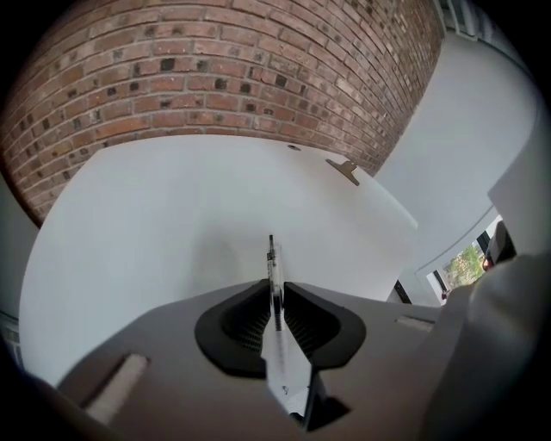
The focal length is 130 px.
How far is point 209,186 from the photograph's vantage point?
8.37 inches

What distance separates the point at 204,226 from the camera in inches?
6.29

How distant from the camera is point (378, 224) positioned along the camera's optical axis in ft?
0.975

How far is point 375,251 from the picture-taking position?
0.729 ft

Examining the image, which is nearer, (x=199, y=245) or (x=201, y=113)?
(x=199, y=245)

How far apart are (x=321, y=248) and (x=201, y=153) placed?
34.5 cm

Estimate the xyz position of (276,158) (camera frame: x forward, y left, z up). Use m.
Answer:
(0.375, -0.006, 0.185)

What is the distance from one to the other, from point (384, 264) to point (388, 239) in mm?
104

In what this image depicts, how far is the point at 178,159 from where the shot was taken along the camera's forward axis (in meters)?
0.243

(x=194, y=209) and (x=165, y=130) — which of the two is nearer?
(x=194, y=209)

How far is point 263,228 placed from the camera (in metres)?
0.184

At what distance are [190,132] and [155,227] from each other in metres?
0.416

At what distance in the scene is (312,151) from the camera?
22.13 inches

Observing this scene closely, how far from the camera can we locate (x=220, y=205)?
191mm

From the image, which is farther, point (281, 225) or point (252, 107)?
point (252, 107)

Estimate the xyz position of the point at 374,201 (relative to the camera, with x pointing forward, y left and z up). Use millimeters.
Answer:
(400, -361, 64)

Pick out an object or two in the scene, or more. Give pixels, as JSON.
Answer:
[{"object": "white desk", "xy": [145, 224]}]

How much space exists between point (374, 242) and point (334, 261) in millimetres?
144
